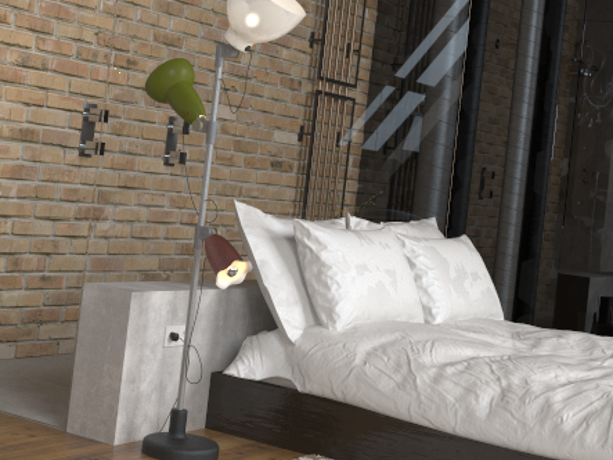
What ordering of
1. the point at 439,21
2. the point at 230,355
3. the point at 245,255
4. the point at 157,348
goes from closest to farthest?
the point at 157,348
the point at 230,355
the point at 245,255
the point at 439,21

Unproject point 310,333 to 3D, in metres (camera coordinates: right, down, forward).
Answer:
(0.01, 0.36, 4.32)

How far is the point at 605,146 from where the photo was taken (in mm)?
6987

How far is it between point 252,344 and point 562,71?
3.49 metres

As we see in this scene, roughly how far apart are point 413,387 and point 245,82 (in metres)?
1.43

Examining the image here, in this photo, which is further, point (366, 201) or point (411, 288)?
point (366, 201)

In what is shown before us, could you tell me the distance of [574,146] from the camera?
7.08m

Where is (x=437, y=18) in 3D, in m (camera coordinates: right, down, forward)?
(0.66, -1.06, 6.14)

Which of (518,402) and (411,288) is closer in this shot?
(518,402)

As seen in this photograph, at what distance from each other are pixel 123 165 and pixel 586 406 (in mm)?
1694

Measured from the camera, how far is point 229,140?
471 cm

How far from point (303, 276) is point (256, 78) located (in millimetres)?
861

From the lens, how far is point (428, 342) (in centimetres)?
427

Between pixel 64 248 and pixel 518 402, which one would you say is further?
pixel 64 248

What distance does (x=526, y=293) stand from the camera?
7.22 metres

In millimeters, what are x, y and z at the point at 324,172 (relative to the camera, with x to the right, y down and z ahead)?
(78, -252, 5357)

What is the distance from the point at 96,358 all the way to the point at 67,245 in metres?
1.58

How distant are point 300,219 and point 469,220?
2857mm

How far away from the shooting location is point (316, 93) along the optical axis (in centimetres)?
522

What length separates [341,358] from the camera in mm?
4184

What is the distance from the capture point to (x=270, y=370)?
4.30 metres

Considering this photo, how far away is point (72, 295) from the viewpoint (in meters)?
5.64

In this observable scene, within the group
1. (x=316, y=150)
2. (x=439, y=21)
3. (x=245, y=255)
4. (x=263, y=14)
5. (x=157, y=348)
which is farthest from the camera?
(x=439, y=21)
